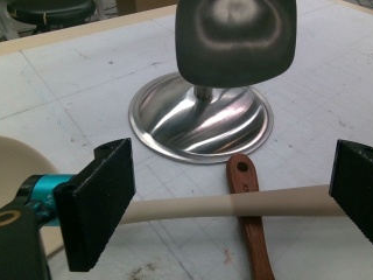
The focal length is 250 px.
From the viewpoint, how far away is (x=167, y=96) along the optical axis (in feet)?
0.903

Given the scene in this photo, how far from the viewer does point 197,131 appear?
0.789ft

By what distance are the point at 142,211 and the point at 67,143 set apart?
111mm

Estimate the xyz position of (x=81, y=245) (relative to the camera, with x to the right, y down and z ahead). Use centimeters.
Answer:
(-2.8, 2.8, 7.0)

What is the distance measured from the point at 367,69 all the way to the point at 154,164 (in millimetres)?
327

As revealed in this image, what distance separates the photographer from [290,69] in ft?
1.081

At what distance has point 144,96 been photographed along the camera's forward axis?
0.278 metres

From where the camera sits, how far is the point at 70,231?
0.226 ft

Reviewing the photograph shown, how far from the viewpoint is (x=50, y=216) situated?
0.074m

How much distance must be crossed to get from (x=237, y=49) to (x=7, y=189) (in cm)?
18.6

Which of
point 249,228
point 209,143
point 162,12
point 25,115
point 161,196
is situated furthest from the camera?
point 162,12

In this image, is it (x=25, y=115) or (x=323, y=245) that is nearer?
(x=323, y=245)

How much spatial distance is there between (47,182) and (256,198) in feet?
0.405

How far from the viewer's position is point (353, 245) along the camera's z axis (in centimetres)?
16.7

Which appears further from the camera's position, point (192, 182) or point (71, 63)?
point (71, 63)

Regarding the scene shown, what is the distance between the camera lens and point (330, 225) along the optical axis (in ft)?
0.582

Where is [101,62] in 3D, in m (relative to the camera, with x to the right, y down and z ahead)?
(-0.107, -0.099, 0.332)
